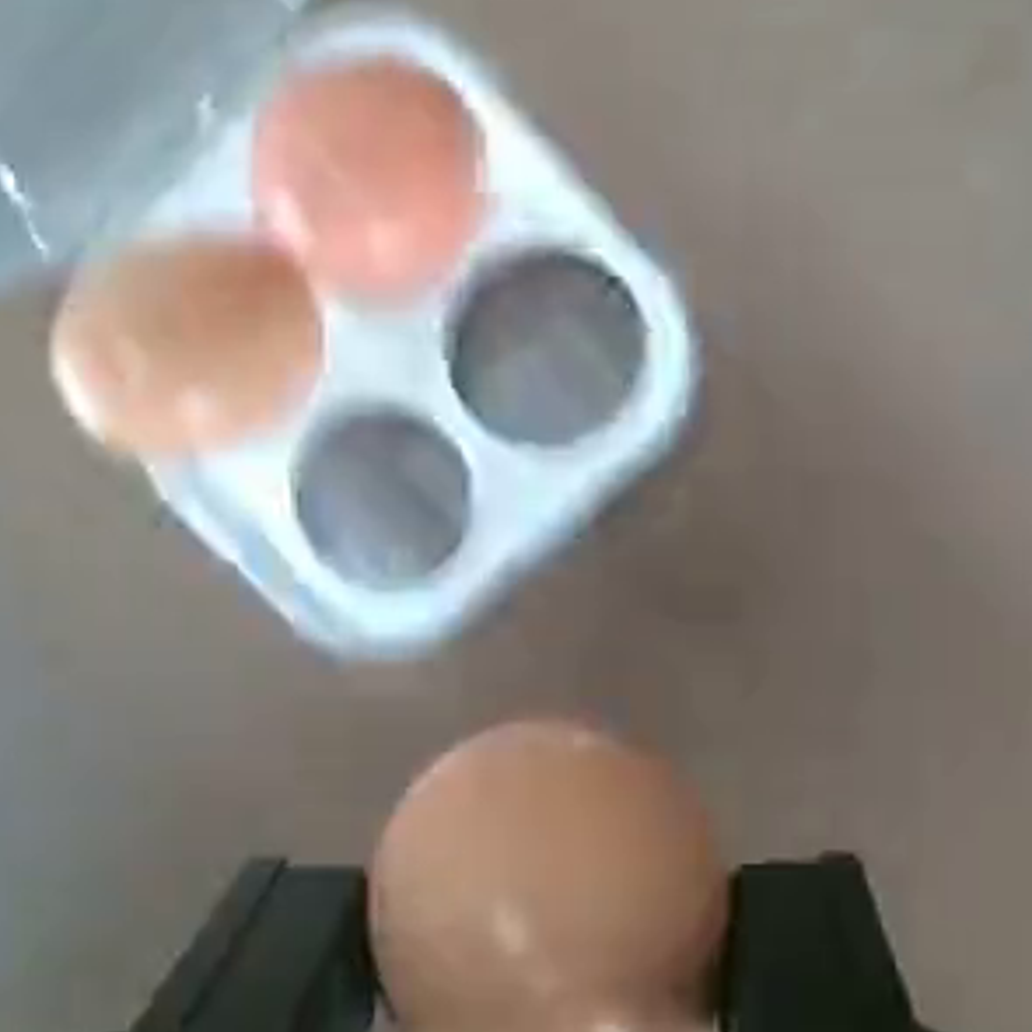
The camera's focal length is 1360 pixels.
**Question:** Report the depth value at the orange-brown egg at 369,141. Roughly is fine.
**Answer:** About 24 centimeters

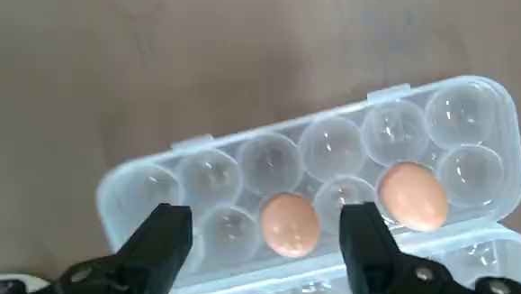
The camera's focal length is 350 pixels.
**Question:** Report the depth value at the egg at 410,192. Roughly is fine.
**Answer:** About 24 centimeters

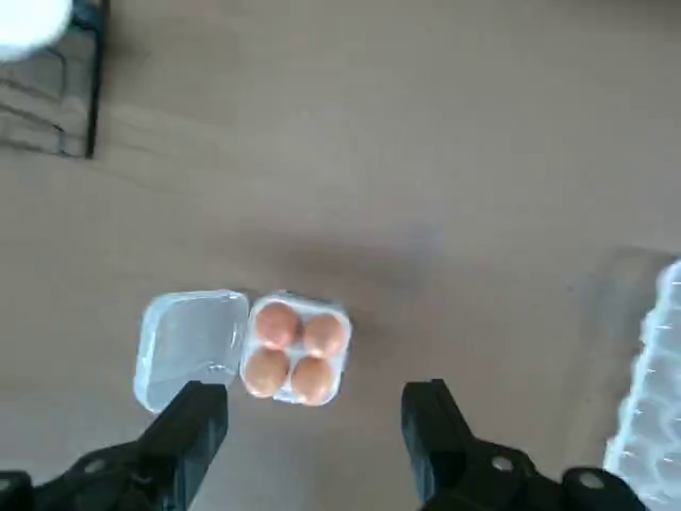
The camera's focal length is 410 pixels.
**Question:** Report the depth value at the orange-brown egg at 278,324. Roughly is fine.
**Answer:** About 39 centimeters

